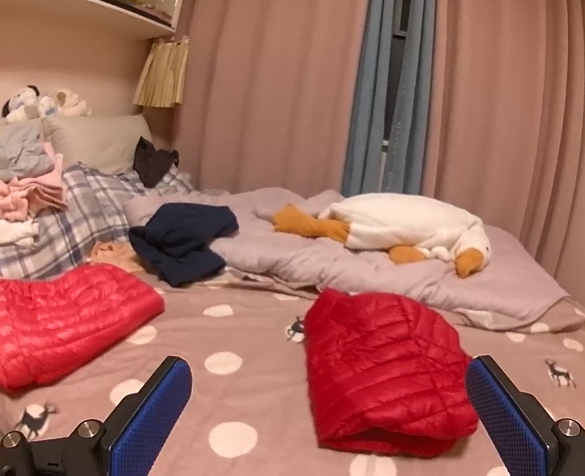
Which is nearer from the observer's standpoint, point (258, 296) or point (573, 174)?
point (258, 296)

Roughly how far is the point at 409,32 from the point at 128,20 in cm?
139.2

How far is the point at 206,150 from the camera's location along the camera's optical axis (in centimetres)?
172.6

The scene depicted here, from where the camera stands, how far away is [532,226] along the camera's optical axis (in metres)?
1.343

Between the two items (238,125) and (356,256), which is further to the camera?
(238,125)

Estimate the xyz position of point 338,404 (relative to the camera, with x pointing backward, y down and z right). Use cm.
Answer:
(-37.8, 21.3, 5.5)

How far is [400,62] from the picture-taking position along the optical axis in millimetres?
1395

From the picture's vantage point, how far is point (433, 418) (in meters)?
0.327

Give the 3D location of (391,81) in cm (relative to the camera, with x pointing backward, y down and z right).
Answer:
(-142.7, -78.6, 46.2)

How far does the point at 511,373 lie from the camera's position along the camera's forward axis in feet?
1.655

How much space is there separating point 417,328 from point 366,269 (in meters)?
0.355

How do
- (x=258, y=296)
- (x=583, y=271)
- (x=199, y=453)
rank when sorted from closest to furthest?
(x=199, y=453)
(x=258, y=296)
(x=583, y=271)

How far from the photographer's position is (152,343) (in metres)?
0.571

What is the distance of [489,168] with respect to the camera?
1.331 meters

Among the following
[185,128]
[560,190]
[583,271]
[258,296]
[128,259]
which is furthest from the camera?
[185,128]

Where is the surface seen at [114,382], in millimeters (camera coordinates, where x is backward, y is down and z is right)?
(-448, 230, -305)

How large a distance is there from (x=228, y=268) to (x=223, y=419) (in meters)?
0.538

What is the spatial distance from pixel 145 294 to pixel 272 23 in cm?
150.2

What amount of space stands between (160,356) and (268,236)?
588mm

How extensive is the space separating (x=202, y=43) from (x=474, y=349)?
1899 mm

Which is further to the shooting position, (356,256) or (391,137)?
(391,137)

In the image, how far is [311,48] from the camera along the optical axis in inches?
56.86

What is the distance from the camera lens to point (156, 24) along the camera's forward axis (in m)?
1.351
